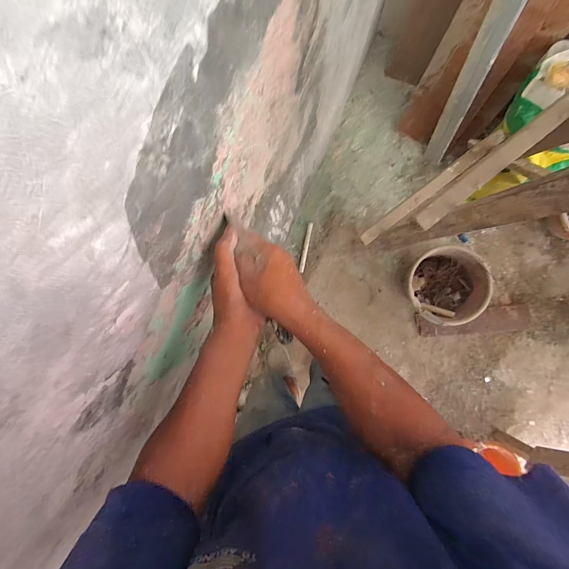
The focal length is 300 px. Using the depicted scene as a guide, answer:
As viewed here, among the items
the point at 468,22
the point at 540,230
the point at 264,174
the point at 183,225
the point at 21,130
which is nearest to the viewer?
the point at 21,130

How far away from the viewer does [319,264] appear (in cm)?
129.0

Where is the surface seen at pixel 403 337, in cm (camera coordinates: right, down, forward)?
(50.7, 22.4, 127.1)

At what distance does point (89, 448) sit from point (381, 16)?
1621 mm

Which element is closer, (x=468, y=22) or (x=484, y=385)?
(x=468, y=22)

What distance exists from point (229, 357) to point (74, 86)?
0.281 meters

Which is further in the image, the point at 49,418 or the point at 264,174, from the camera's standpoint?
the point at 264,174

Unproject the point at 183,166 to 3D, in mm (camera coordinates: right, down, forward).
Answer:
(-86, -101, 249)

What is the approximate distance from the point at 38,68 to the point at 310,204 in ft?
3.995

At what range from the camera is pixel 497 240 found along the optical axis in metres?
1.207

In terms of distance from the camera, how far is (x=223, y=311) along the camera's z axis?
0.355 meters

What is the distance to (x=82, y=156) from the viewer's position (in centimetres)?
15.3

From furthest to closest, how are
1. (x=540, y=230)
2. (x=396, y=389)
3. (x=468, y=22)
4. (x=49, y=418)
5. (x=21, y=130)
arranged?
(x=540, y=230) > (x=468, y=22) > (x=396, y=389) > (x=49, y=418) > (x=21, y=130)

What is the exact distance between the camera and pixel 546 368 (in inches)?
48.52

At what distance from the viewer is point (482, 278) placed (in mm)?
1052

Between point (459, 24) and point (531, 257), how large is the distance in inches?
38.11

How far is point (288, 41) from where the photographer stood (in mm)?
349

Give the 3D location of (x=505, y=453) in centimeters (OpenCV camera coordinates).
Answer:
(78.7, 59.9, 107.6)

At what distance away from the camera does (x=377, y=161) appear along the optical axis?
1.288m

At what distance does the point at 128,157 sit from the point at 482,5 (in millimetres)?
1198

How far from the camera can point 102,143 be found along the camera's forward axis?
0.530ft

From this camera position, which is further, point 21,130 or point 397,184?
point 397,184

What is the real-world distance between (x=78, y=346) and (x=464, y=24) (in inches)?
51.75
